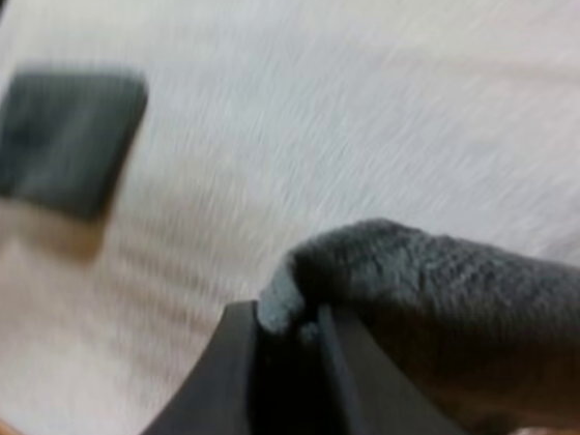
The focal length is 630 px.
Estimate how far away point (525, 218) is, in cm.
41.3
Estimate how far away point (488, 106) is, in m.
0.446
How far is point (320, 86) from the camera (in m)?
0.515
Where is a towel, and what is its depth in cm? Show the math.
Location: (65, 125)
Edges: (44, 205), (82, 74)
Size in pixels = √((82 − 44)² + (205 − 74)²) = 136 px
Real size ≈ 12.9 cm
Depth = focal length × real size / size in pixels = 630 × 12.9 / 136 = 59.8 cm
